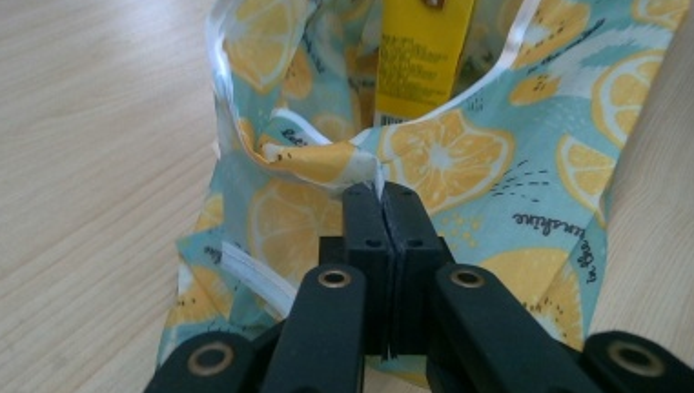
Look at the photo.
Input: In this picture, how far from the camera is the point at x=115, y=139? Reply in plain English.
Output: Around 24.6 cm.
Input: Please compare the yellow box and the point at x=653, y=193 and say which is nearer to the camera. Reply in plain English.
Output: The yellow box is nearer.
